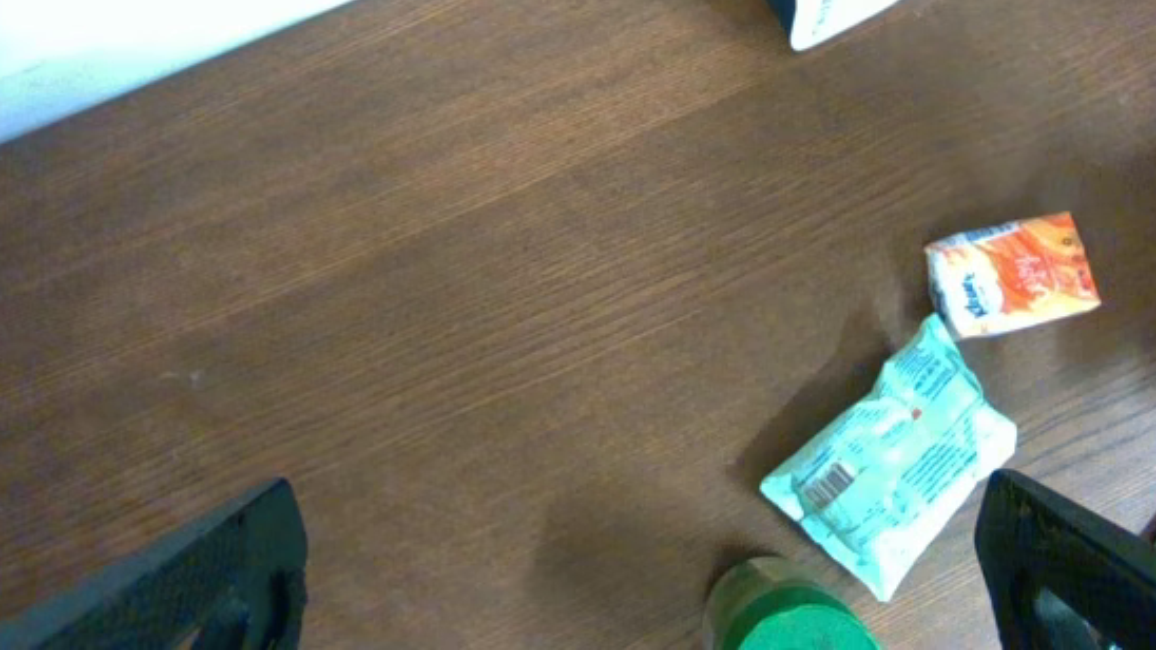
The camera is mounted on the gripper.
- longest side of the packet @ [870, 488]: 112 mm
